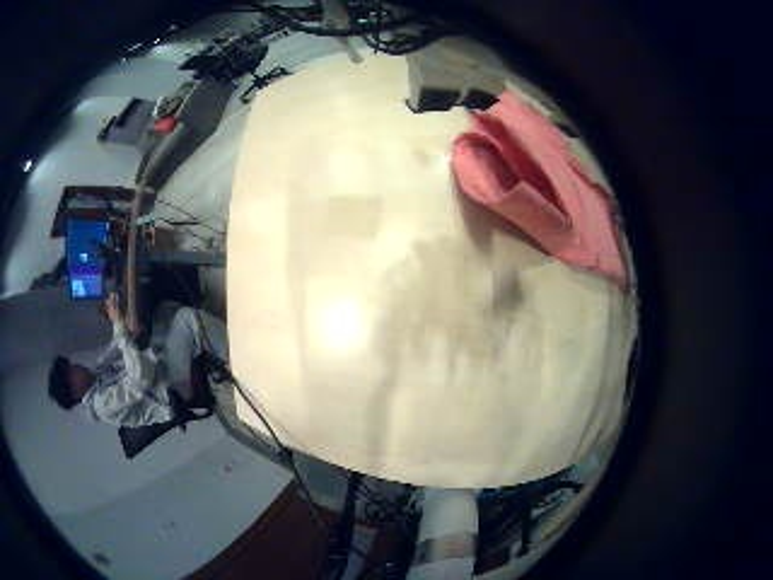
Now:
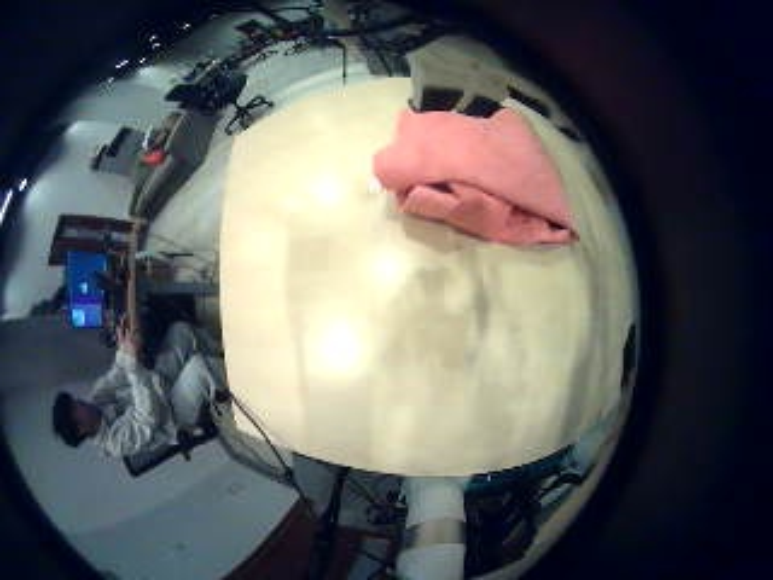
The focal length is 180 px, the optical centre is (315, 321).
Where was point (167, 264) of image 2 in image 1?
[172, 232]
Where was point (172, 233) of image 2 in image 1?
[180, 199]
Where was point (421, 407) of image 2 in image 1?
[462, 418]
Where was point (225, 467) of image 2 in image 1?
[221, 443]
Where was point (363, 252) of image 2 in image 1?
[422, 220]
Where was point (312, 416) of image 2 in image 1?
[330, 417]
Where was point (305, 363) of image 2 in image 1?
[329, 354]
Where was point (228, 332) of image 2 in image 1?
[232, 305]
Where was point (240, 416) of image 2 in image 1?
[241, 405]
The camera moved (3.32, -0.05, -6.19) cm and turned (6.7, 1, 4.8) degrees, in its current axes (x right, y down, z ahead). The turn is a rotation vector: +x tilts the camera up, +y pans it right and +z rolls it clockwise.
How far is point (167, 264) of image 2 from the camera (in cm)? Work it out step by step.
In image 1: (172, 232)
Lens distortion: too large to triangulate
Depth by eye ≈ 194.5 cm
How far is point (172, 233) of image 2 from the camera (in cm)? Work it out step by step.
In image 1: (180, 199)
Lens distortion: too large to triangulate
Depth by eye ≈ 205.7 cm
